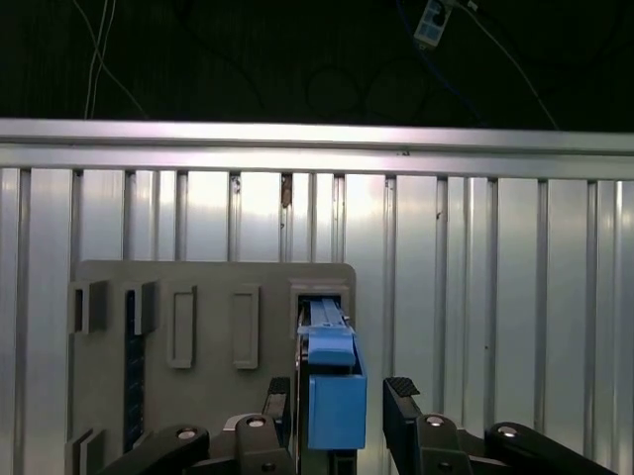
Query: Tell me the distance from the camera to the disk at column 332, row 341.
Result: Approx. 5.6 inches
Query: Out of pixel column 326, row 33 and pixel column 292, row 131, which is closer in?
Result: Pixel column 292, row 131
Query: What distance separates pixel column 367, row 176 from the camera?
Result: Approx. 12.0 inches
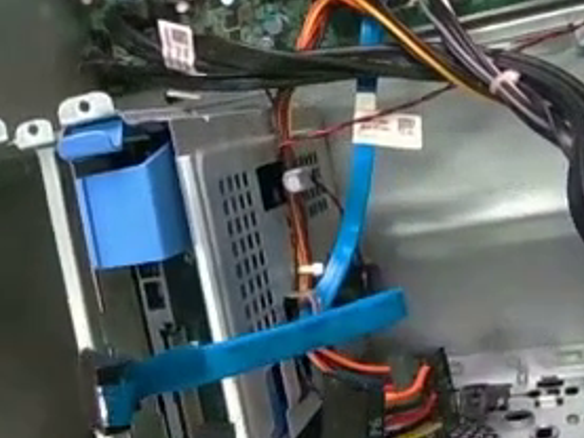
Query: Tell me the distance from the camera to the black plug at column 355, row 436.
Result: Approx. 7.3 inches
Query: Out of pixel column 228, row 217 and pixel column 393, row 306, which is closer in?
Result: Pixel column 393, row 306
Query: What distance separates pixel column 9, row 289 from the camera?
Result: Approx. 11.8 inches
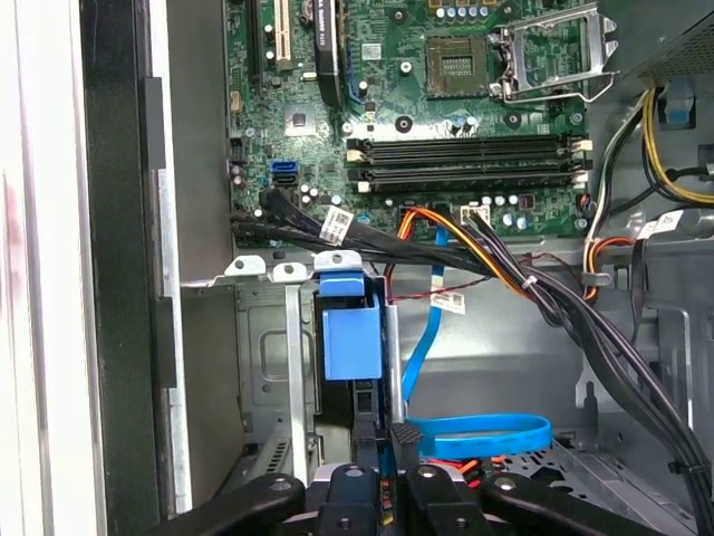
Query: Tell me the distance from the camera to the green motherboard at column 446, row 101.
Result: Approx. 12.0 inches
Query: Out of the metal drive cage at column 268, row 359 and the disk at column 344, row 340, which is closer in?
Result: The disk
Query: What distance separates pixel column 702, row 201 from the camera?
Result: Approx. 10.4 inches
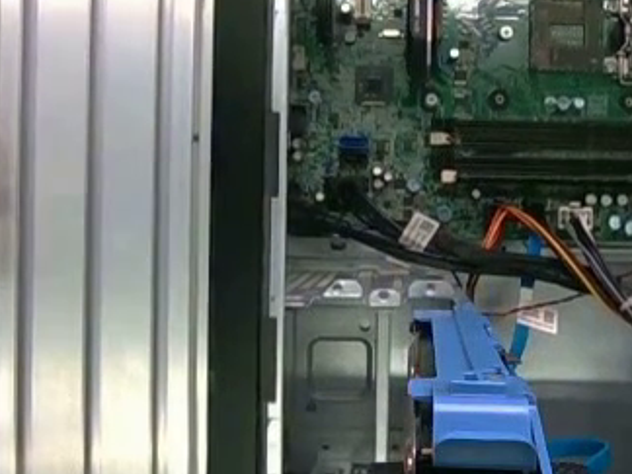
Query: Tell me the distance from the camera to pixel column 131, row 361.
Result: Approx. 18.8 inches
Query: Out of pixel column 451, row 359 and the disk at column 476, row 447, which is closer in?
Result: The disk at column 476, row 447
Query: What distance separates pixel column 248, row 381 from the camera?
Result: Approx. 11.5 inches
